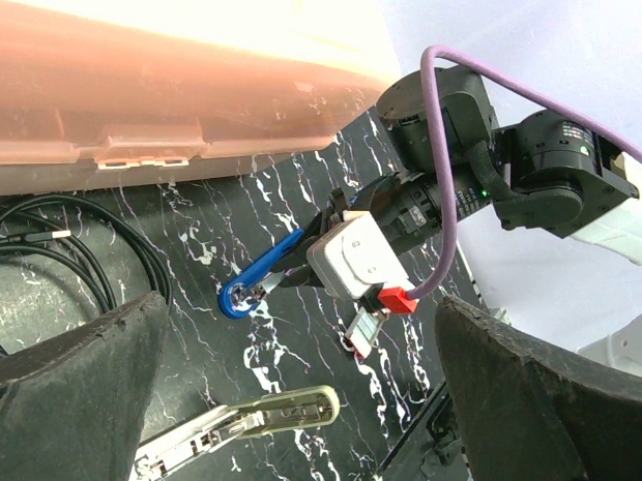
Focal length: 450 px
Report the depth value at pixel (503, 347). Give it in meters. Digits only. 0.099
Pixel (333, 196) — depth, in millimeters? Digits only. 405
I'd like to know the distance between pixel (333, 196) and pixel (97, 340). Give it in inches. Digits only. 12.6
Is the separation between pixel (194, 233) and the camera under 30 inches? Yes
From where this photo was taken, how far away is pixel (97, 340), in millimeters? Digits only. 98
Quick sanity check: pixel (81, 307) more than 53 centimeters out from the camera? No
